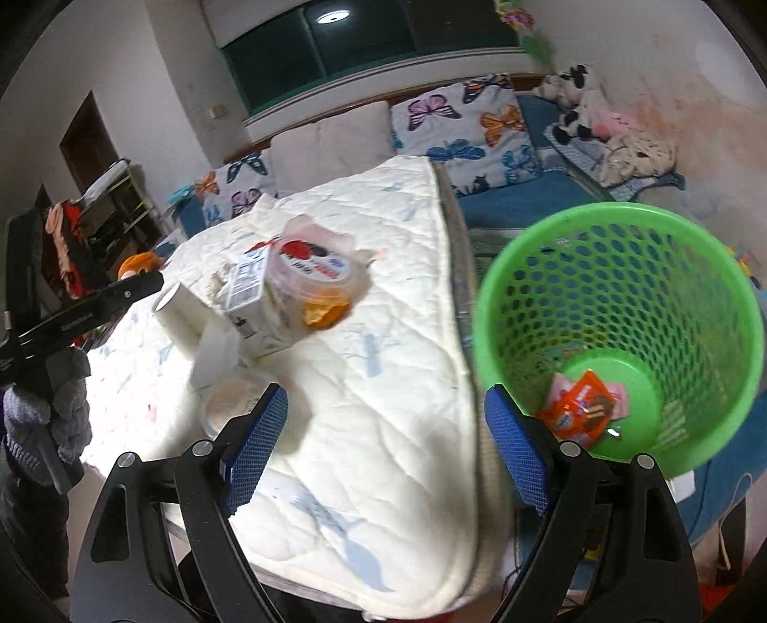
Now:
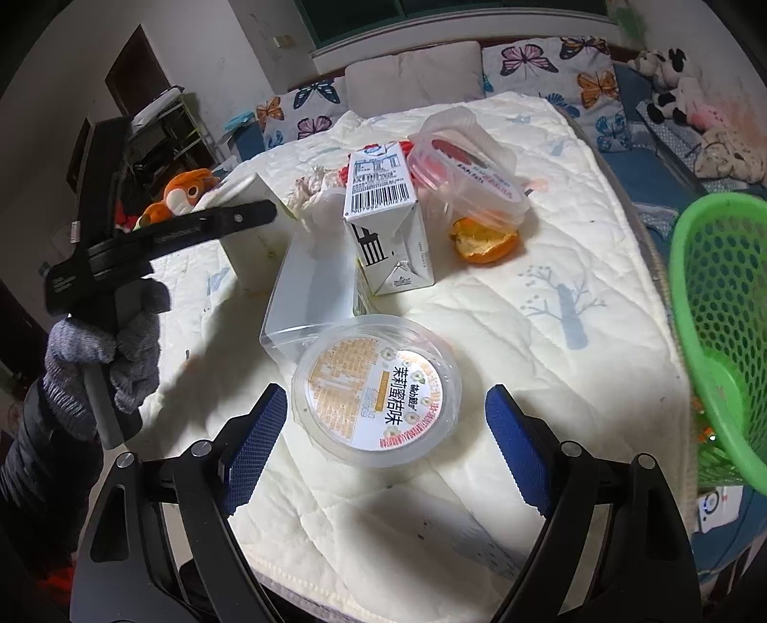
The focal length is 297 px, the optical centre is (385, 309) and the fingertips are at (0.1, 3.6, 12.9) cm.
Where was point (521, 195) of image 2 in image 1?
[353, 270]
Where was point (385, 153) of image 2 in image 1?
[258, 256]
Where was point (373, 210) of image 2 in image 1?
[239, 306]
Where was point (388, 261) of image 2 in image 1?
[258, 335]
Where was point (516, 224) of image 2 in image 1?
[344, 295]
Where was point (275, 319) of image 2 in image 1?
[195, 377]
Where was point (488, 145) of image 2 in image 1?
[326, 237]
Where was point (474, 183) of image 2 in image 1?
[302, 277]
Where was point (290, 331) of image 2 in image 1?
[203, 383]
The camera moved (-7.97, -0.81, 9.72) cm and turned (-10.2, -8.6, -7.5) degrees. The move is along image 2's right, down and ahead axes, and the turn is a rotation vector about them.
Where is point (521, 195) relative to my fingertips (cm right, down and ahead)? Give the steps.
In image 1: (353, 270)
Lens distortion: too large to triangulate
Depth by eye ~ 18.6 cm
Right of the camera ~ 9.8 cm
Down from the camera ~ -8.2 cm
Offset = (right, down, depth) - fingertips = (9.8, -8.2, 18.6) - (0.1, 3.6, 12.9) = (9.7, -11.8, 5.7) cm
Between the fingers? no
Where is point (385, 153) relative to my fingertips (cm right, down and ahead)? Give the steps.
In image 1: (258, 256)
Lens distortion: too large to triangulate
Depth by eye ~ 19.6 cm
Right of the camera ~ 0.0 cm
Down from the camera ~ -11.4 cm
Offset = (right, down, depth) - fingertips = (0.0, -11.4, 19.6) - (0.1, 3.6, 12.9) = (-0.1, -15.0, 6.7) cm
Between the fingers? no
